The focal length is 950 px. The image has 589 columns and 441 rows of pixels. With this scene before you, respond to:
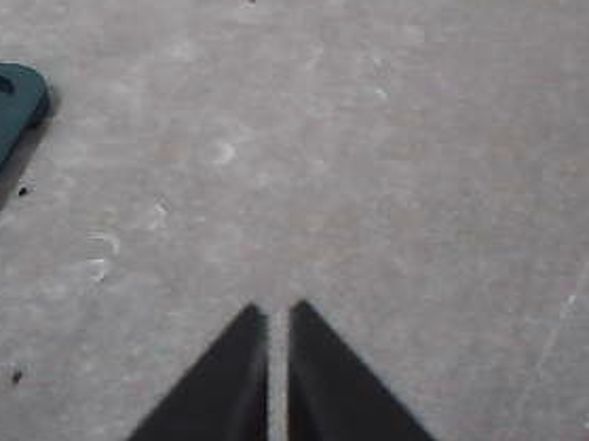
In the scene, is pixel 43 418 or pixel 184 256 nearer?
pixel 43 418

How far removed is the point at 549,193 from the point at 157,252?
13.6 cm

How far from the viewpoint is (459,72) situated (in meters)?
0.393

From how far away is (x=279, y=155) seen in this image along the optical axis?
1.147 feet

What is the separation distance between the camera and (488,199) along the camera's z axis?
1.081ft

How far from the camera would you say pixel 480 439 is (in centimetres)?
25.4

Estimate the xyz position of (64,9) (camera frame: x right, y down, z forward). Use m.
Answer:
(-0.108, -0.099, 0.438)

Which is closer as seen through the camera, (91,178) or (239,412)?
(239,412)

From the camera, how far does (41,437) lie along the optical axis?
255 mm

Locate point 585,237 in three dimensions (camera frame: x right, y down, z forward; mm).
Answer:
(95, 5, 315)

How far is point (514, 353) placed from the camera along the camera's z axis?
0.276 m

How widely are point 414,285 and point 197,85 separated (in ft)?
0.457

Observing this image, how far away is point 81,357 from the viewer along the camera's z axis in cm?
27.6

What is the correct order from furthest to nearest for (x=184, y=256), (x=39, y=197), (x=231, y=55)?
(x=231, y=55), (x=39, y=197), (x=184, y=256)

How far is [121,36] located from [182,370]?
7.74 inches

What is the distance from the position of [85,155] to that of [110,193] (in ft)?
0.087

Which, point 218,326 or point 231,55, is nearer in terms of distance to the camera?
point 218,326

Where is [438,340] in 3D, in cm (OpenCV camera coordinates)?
(4.1, 3.4, 28.0)

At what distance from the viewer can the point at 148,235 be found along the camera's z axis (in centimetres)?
31.6

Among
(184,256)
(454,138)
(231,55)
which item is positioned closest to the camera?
(184,256)

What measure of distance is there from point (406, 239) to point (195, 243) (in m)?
0.069

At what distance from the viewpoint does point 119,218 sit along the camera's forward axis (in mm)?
322

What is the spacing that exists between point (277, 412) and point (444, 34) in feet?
0.715
